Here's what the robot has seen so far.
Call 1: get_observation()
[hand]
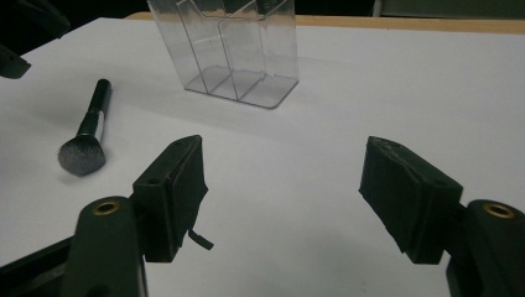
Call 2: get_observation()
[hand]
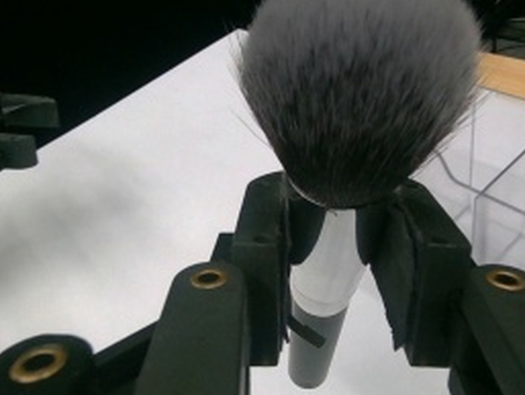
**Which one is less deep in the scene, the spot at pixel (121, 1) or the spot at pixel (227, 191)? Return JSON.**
{"answer": "spot at pixel (227, 191)"}

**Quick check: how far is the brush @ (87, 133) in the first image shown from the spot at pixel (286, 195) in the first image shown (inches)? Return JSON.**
{"answer_in": 7.7}

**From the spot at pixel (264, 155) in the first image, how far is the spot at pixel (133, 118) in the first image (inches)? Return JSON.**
{"answer_in": 6.4}

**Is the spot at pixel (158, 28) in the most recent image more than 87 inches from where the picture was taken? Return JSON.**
{"answer": false}

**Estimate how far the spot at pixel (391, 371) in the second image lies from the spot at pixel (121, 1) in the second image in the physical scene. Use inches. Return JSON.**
{"answer_in": 45.3}

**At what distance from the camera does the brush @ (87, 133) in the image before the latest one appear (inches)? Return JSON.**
{"answer_in": 9.8}

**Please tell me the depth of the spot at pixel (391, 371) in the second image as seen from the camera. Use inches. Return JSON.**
{"answer_in": 9.7}

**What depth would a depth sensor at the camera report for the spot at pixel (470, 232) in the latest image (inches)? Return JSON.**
{"answer_in": 9.2}

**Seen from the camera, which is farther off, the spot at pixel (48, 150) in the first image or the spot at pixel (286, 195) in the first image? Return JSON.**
{"answer": "spot at pixel (48, 150) in the first image"}

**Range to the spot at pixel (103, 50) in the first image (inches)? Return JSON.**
{"answer_in": 17.8}

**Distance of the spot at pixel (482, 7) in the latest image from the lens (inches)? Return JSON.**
{"answer_in": 64.5}

